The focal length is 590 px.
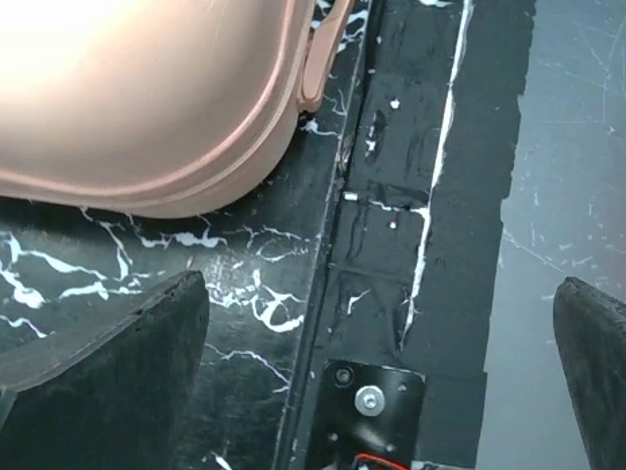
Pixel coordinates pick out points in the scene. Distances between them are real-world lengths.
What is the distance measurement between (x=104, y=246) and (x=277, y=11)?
0.223 meters

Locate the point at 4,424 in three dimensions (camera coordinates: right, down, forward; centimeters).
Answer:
(-3.7, 2.3, 7.7)

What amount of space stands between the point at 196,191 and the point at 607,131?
30.3 cm

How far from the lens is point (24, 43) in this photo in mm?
223

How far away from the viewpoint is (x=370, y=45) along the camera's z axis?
0.434 meters

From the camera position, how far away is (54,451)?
0.088m

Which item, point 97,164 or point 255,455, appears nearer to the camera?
point 97,164

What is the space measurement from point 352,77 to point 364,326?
7.13 inches

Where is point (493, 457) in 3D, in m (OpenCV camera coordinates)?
(0.122, 0.150, 0.385)

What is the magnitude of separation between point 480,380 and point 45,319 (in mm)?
297

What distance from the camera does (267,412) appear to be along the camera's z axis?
0.399 meters

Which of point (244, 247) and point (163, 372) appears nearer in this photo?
point (163, 372)

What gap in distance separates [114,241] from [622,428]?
375 mm

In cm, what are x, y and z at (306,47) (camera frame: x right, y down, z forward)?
(-0.3, -10.7, 33.5)

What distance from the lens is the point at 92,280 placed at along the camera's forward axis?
1.373 feet

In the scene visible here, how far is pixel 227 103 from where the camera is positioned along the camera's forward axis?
267mm

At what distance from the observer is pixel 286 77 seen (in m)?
0.309

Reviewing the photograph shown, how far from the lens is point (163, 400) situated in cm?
12.7

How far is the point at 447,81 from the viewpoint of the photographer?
42.5cm

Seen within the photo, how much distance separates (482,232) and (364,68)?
0.150 meters

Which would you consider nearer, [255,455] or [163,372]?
[163,372]

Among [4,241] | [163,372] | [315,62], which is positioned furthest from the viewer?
[4,241]

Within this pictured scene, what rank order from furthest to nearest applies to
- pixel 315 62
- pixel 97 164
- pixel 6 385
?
pixel 315 62
pixel 97 164
pixel 6 385
